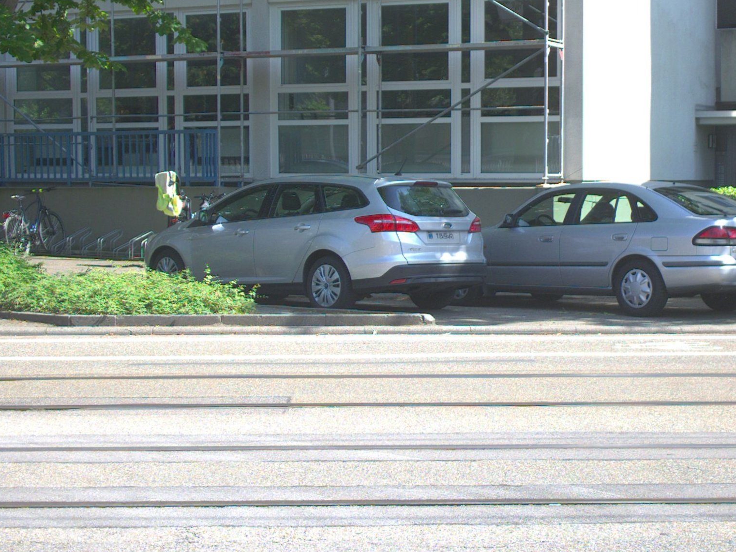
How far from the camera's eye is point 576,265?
18.0 m

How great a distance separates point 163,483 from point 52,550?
1282 mm

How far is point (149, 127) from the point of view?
28.9 m

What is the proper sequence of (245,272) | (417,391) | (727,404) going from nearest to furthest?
(727,404)
(417,391)
(245,272)

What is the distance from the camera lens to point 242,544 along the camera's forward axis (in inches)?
268

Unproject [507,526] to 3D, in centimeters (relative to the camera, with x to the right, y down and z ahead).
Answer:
(60, 107, 710)

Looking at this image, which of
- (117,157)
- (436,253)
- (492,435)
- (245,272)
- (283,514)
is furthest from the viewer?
(117,157)

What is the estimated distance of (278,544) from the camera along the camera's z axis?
686 centimetres

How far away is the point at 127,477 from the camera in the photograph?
816 centimetres

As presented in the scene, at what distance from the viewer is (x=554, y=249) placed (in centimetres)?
1824

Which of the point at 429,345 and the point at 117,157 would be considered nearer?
the point at 429,345

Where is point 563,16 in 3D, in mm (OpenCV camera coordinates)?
(3555, -4688, 30037)

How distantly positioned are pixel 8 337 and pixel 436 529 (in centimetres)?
947

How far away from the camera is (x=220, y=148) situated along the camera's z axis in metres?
26.6

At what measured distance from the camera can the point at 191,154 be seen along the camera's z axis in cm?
2851

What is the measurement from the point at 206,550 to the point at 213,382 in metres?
5.11

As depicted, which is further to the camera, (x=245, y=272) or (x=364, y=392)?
(x=245, y=272)

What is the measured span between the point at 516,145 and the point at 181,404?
1600 centimetres

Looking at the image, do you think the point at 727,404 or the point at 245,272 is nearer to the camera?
the point at 727,404

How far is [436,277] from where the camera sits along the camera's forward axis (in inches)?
666

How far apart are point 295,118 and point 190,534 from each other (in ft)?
70.1

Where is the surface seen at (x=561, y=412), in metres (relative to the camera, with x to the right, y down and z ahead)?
(1.21, 0.85, 10.36)

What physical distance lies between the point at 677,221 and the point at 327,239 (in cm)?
365
